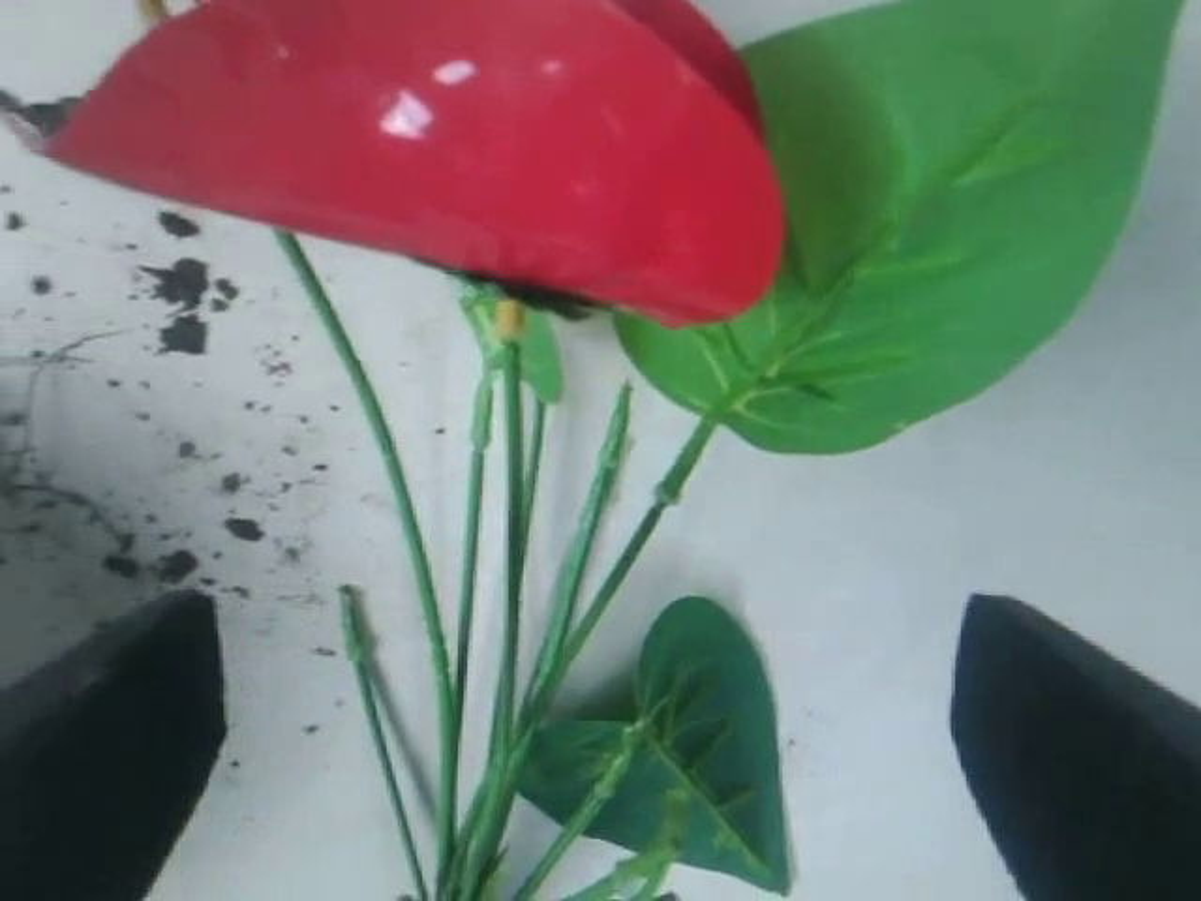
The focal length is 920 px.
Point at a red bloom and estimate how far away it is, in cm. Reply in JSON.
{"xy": [453, 152], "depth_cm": 10.6}
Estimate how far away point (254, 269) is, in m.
0.208
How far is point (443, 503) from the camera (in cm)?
23.0
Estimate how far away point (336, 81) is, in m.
0.105
